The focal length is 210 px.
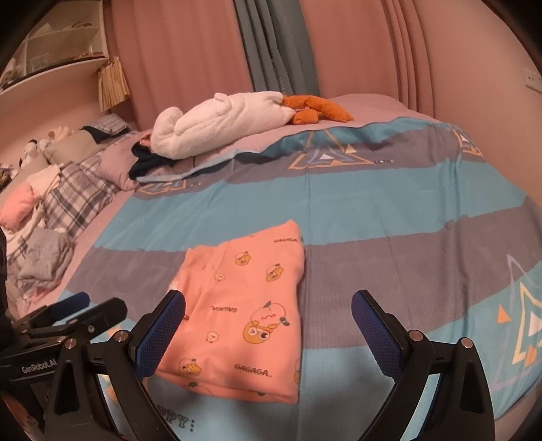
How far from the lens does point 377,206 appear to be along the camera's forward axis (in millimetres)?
358

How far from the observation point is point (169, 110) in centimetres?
64.4

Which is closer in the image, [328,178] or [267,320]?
[267,320]

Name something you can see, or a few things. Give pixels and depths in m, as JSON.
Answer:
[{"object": "striped bedspread", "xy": [390, 217], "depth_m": 0.327}, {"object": "small pink garment", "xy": [244, 315], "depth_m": 0.212}]

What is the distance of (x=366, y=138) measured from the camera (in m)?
0.542

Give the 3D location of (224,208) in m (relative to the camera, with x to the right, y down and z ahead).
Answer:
(-0.105, -0.057, 0.467)

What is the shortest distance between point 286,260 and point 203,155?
0.607 m

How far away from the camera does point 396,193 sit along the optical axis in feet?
1.234

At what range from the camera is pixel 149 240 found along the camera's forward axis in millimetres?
436

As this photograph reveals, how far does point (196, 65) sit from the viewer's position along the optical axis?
3.436ft

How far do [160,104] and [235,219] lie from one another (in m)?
1.487

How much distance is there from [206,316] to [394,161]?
0.580m

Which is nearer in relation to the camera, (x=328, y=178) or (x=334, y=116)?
(x=328, y=178)

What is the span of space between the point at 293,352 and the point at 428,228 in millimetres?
294

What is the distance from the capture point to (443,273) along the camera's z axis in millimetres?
210

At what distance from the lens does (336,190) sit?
16.92 inches

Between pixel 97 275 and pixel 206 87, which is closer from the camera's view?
pixel 97 275

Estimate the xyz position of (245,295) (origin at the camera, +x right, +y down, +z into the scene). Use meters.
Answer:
(-0.030, 0.072, 0.237)
